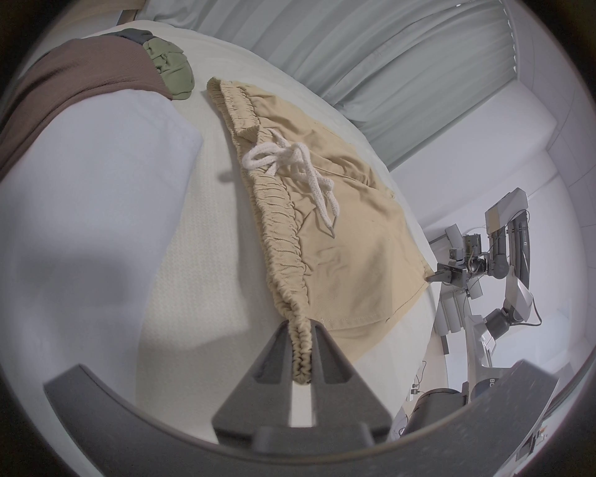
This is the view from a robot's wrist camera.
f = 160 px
Prompt: the spot at [239, 315] or the spot at [316, 272] nearer to camera
Response: The spot at [239, 315].

Prompt: Tell me how far it is between the spot at [239, 315] and the spot at [414, 192]. A rough figure will do. Don't use digits.
Response: Two thousand three hundred sixty-seven millimetres.

Prompt: How far does the spot at [414, 192] lie from the point of view of this shot? A rough figure will do. Don't use digits.
Response: One thousand seven hundred sixty millimetres.

Prompt: how far away is the spot at [259, 139] from the spot at [183, 126]
A rough figure will do. Don't use digits.
Response: Sixty-five millimetres.

